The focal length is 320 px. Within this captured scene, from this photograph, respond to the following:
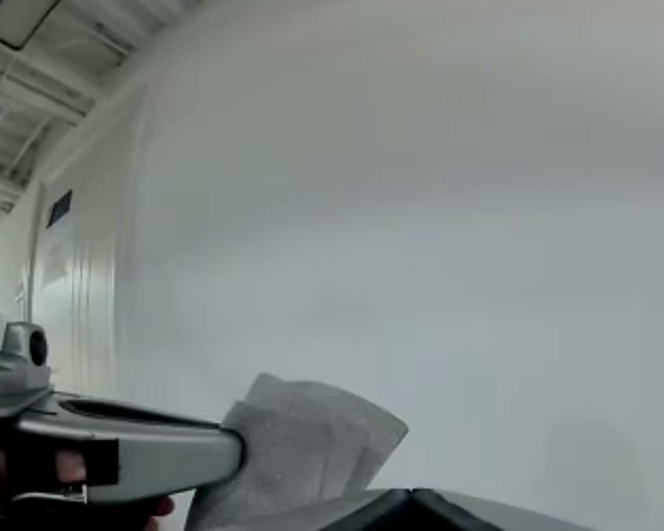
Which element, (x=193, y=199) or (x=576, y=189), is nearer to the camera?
(x=576, y=189)

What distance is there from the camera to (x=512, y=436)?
0.475 metres

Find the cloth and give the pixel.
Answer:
(299, 449)

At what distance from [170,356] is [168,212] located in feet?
1.494

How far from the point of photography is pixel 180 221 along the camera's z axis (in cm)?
101.2

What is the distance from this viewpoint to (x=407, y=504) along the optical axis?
8.0cm

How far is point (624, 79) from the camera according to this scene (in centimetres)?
53.1

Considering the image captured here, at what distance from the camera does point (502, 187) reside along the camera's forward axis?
0.602 m

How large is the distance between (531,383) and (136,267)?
1.223 metres

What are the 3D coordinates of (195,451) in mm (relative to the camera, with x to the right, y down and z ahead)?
(-64, 77, 125)

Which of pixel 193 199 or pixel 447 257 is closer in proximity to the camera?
pixel 447 257

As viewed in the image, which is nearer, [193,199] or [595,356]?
[595,356]

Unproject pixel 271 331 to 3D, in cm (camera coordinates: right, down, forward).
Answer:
(-14.7, 15.3, 76.7)

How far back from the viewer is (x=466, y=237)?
611 mm

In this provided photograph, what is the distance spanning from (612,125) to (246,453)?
0.849 meters

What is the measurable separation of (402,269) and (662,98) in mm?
750

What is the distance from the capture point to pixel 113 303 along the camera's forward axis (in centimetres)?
112.1

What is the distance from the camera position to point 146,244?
1.077 meters
